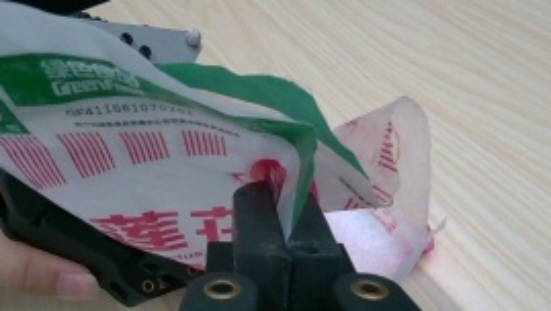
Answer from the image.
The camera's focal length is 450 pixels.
Input: How far does the camera sit from the spot at (9, 191) in centimetres? Round it. Spell it out.
Output: fifteen centimetres
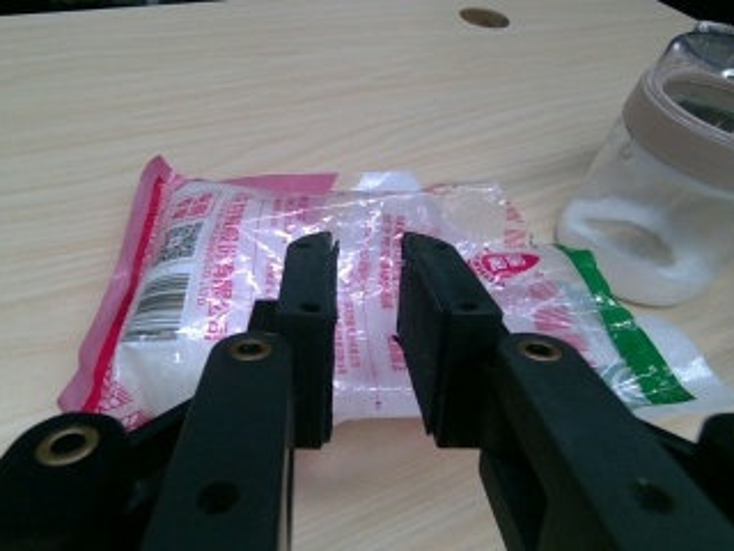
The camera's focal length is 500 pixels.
Input: How far does the camera sit from the spot at (127, 30) in centimetres? Round it. Spell it out.
Output: thirty-nine centimetres
